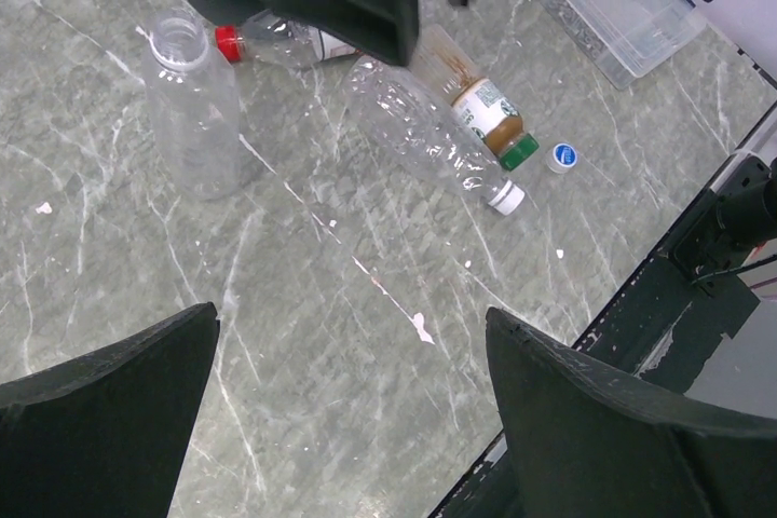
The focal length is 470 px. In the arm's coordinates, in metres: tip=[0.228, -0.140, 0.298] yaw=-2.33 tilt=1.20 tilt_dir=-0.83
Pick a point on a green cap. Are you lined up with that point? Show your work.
Green cap: pixel (523, 148)
Where the gripper would land if lowered straight down: (306, 375)
Gap right in the image ≈ 0.208 m
Gap up in the image ≈ 0.227 m
Image right, in the arm's axes = (cos(yaw), sin(yaw)) = (cos(-2.33), sin(-2.33)) = (-0.688, -0.725)
Image up, in the arm's axes = (-sin(yaw), cos(yaw)) = (0.725, -0.688)
Move = gap right × image right + gap up × image up = 0.208 × (-0.688, -0.725) + 0.227 × (0.725, -0.688) = (0.021, -0.307) m
Goal = tip + move = (0.228, -0.140) + (0.021, -0.307) = (0.249, -0.447) m
Distance to move = √(0.021² + (-0.307)²) = 0.308 m
Lined up (within 0.02 m)? 0.308 ≥ 0.02, so no
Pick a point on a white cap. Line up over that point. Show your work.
White cap: pixel (512, 194)
Where the gripper would land if lowered straight down: (306, 375)
Gap right in the image ≈ 0.189 m
Gap up in the image ≈ 0.173 m
Image right, in the arm's axes = (cos(yaw), sin(yaw)) = (cos(-2.33), sin(-2.33)) = (-0.688, -0.725)
Image up, in the arm's axes = (-sin(yaw), cos(yaw)) = (0.725, -0.688)
Move = gap right × image right + gap up × image up = 0.189 × (-0.688, -0.725) + 0.173 × (0.725, -0.688) = (-0.005, -0.256) m
Goal = tip + move = (0.228, -0.140) + (-0.005, -0.256) = (0.223, -0.396) m
Distance to move = √((-0.005)² + (-0.256)²) = 0.256 m
Already lined up (within 0.02 m)? 0.256 ≥ 0.02, so no
